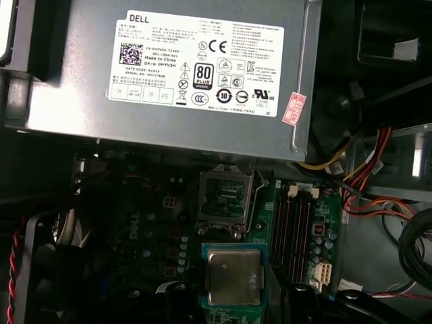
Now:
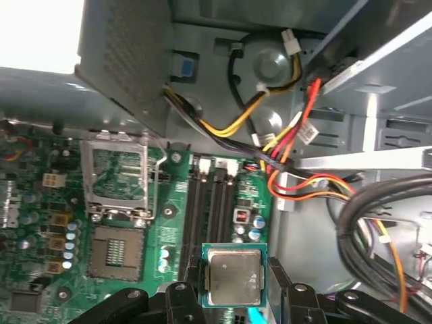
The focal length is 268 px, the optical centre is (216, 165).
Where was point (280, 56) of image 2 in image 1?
[345, 100]
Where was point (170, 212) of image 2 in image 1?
[260, 226]
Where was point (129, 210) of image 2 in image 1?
[230, 226]
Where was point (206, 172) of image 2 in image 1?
[293, 195]
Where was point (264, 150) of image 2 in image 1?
[344, 180]
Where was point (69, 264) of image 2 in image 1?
[183, 269]
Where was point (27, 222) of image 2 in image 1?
[148, 235]
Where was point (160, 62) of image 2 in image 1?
hidden
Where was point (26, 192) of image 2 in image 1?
[146, 211]
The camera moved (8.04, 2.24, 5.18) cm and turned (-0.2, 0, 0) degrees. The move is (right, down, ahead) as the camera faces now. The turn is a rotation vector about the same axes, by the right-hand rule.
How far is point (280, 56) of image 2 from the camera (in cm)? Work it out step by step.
Match in image 1: (345, 100)
Lens distortion: small
Without the rotation = (345, 100) rotated by (0.2, 0, 0) degrees = (345, 99)
Shift in x = 345 - 280 = 65 px
Pixels from centre = 345 - 216 = 129 px
Depth = (focal length * move right - pixels from centre * move ahead) / shift = (268 * 8.04 - 129 * 5.18) / 65 = (2154.72 - 668.22) / 65 = 1486.5 / 65 = 22.9 cm
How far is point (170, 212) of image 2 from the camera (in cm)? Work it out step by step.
Match in image 1: (260, 226)
Lens distortion: small
Without the rotation = (260, 226) rotated by (0.2, 0, 0) degrees = (260, 225)
Shift in x = 260 - 170 = 90 px
Pixels from centre = 260 - 216 = 44 px
Depth = (focal length * move right - pixels from centre * move ahead) / shift = (268 * 8.04 - 44 * 5.18) / 90 = (2154.72 - 227.92) / 90 = 1926.8 / 90 = 21.4 cm
